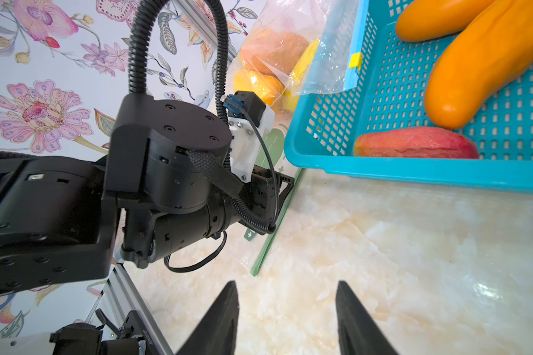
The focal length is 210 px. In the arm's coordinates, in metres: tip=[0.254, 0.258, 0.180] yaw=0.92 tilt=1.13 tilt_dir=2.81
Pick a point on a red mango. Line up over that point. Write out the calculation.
Red mango: pixel (416, 146)
Going straight down, the gripper lands at: (382, 310)
Offset right in the image: about 0.076 m
Offset up in the image: about 0.132 m
Image right, in the arm's axes = (cos(yaw), sin(yaw)) = (cos(0.92), sin(0.92)) = (0.606, 0.796)
Image up, in the arm's axes = (-sin(yaw), cos(yaw)) = (-0.796, 0.606)
Move = offset right * image right + offset up * image up = 0.076 * (0.606, 0.796) + 0.132 * (-0.796, 0.606) = (-0.059, 0.140) m
Goal = tip + move = (0.254, 0.258) + (-0.059, 0.140) = (0.195, 0.398) m
Distance to move = sqrt((-0.059)^2 + 0.140^2) = 0.152 m
Lined up already (within 0.02 m)? 0.152 >= 0.02, so no
